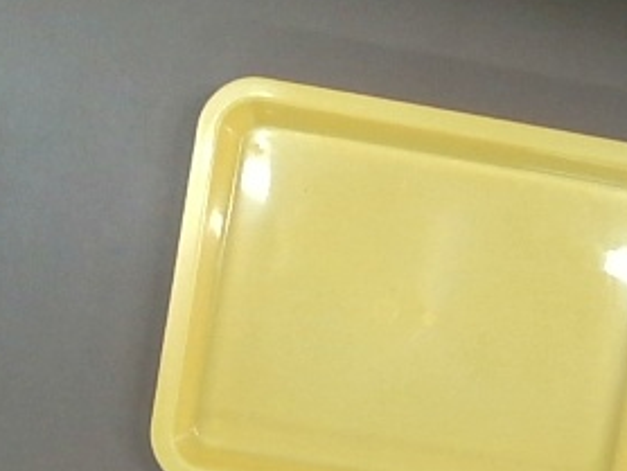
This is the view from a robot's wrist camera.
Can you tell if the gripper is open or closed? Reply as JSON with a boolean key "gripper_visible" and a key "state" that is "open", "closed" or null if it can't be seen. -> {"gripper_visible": false, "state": null}
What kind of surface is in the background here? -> A plain grey surface
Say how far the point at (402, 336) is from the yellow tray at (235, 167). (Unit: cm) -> 15.7 cm
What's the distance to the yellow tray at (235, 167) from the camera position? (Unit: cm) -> 59.0 cm
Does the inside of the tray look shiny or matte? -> Shiny, with bright light reflections
